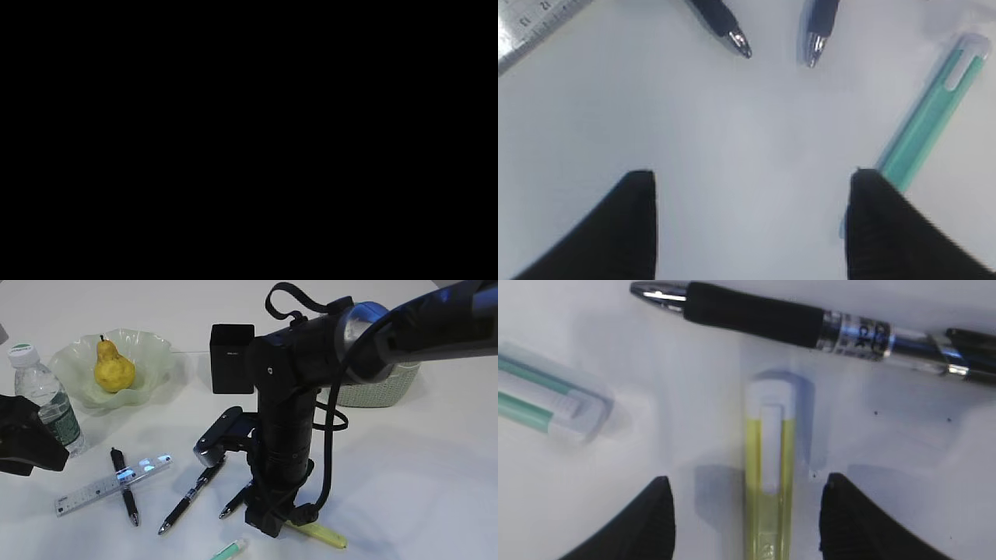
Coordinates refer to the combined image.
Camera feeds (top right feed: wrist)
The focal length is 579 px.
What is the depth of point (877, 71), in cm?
29.6
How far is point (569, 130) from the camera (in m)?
0.240
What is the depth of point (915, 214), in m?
0.098
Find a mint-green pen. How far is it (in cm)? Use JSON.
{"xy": [930, 114], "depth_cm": 30.0}
